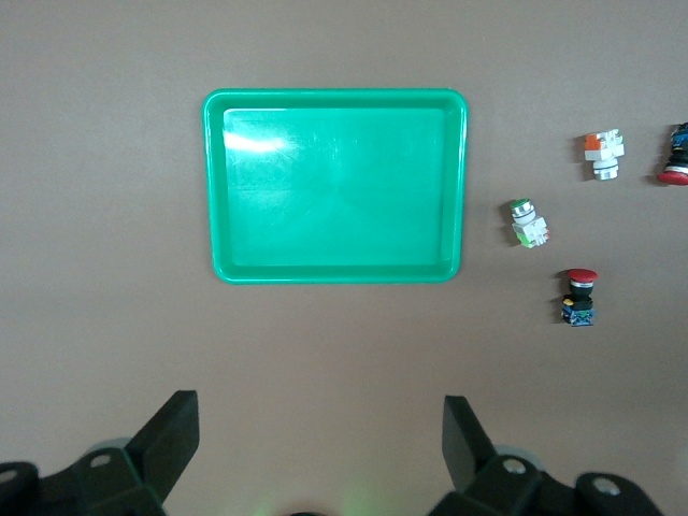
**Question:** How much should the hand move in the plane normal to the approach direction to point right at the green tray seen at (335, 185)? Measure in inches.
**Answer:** To line the gripper up with the green tray seen at (335, 185) in its own frame, it should move 0.2 in to the left and 5.2 in up.

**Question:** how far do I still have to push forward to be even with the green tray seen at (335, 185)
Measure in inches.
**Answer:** The green tray seen at (335, 185) is 16.4 in ahead.

